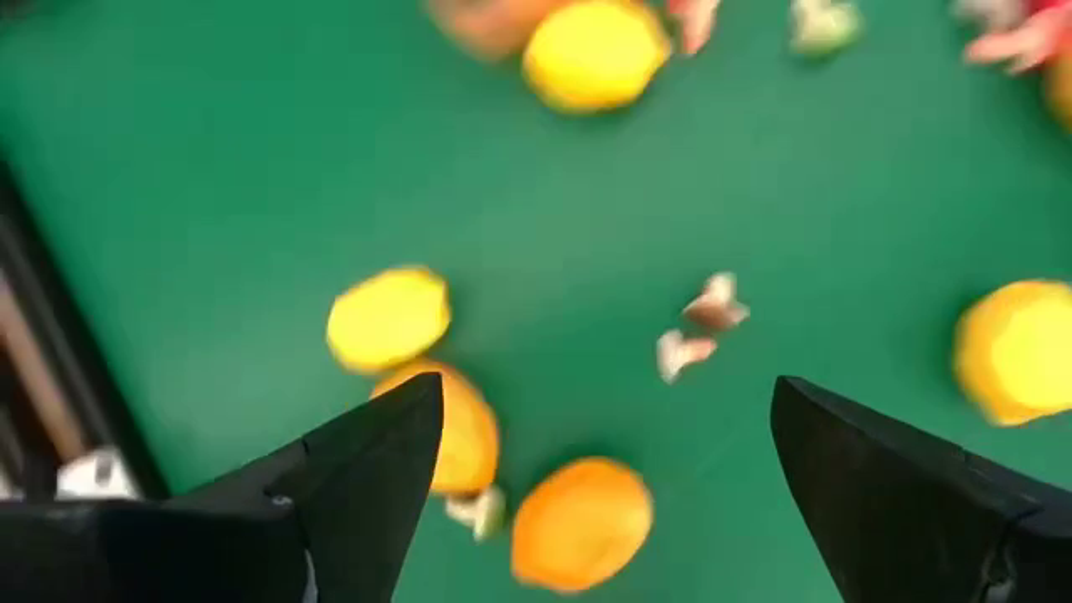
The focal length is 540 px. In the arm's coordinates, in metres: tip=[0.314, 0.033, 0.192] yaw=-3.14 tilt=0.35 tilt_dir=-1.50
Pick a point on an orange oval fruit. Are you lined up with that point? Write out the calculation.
Orange oval fruit: pixel (587, 513)
Spot straight below the gripper: (569, 341)
Error right in the image ≈ 0.007 m
Error up in the image ≈ -0.083 m
Image right, in the arm's axes = (cos(yaw), sin(yaw)) = (cos(-3.14), sin(-3.14)) = (-1.000, -0.002)
Image up, in the arm's axes = (-sin(yaw), cos(yaw)) = (0.002, -1.000)
Move = error right × image right + error up × image up = 0.007 × (-1.000, -0.002) + (-0.083) × (0.002, -1.000) = (-0.007, 0.083) m
Target = tip + move = (0.314, 0.033) + (-0.007, 0.083) = (0.307, 0.116) m
Length of the move = √((-0.007)² + 0.083²) = 0.083 m
Lined up (within 0.02 m)? 0.083 ≥ 0.02, so no
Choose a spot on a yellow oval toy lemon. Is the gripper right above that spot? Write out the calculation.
Yellow oval toy lemon: pixel (389, 319)
Spot straight below the gripper: (569, 341)
Error right in the image ≈ -0.092 m
Error up in the image ≈ 0.013 m
Image right, in the arm's axes = (cos(yaw), sin(yaw)) = (cos(-3.14), sin(-3.14)) = (-1.000, -0.002)
Image up, in the arm's axes = (-sin(yaw), cos(yaw)) = (0.002, -1.000)
Move = error right × image right + error up × image up = -0.092 × (-1.000, -0.002) + 0.013 × (0.002, -1.000) = (0.092, -0.013) m
Target = tip + move = (0.314, 0.033) + (0.092, -0.013) = (0.406, 0.020) m
Length of the move = √(0.092² + (-0.013)²) = 0.093 m
Lined up (within 0.02 m)? 0.093 ≥ 0.02, so no
